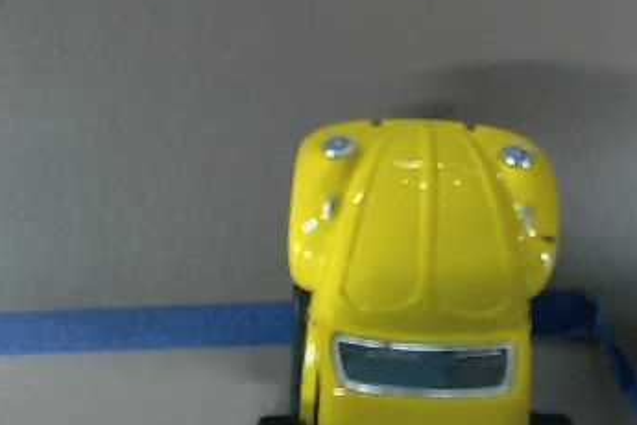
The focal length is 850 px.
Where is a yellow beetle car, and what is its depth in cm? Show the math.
Location: (414, 350)
Edges: (303, 355), (528, 355)
Size in the image = 528 − 303 = 225 px
Actual size ≈ 3.8 cm
Depth = focal length × actual size / size in the image = 850 × 3.8 / 225 = 14.4 cm
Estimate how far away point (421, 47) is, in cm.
18.7
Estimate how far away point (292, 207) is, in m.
0.15
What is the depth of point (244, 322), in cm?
19.5
